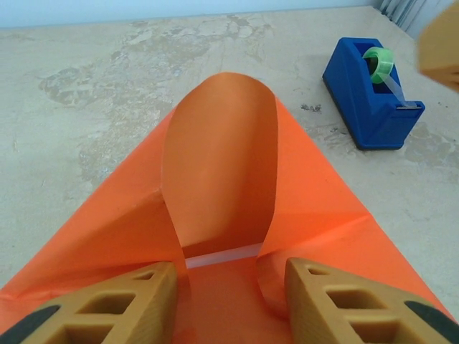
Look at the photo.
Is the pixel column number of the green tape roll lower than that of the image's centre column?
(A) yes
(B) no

B

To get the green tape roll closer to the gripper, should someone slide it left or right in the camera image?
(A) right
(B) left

B

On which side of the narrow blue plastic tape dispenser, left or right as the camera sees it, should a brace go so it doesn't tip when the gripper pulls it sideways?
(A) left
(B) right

A

